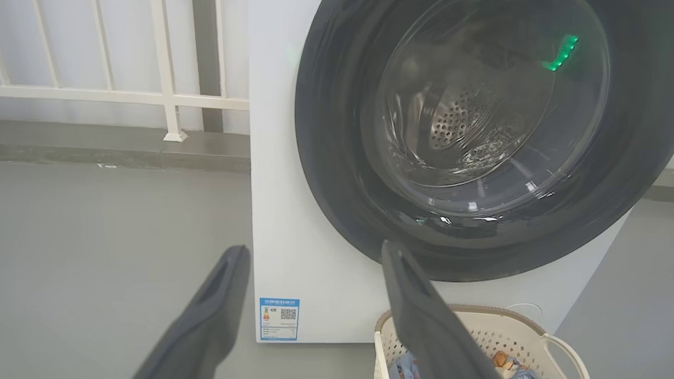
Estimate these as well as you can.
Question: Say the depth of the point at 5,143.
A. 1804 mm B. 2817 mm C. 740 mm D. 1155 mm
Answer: D

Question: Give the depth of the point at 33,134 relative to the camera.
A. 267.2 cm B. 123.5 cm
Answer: B

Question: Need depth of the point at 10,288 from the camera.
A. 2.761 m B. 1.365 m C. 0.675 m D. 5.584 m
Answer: C

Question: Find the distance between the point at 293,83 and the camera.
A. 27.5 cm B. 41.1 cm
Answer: B

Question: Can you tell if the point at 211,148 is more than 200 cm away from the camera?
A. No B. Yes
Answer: A

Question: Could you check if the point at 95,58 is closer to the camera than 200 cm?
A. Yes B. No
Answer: A

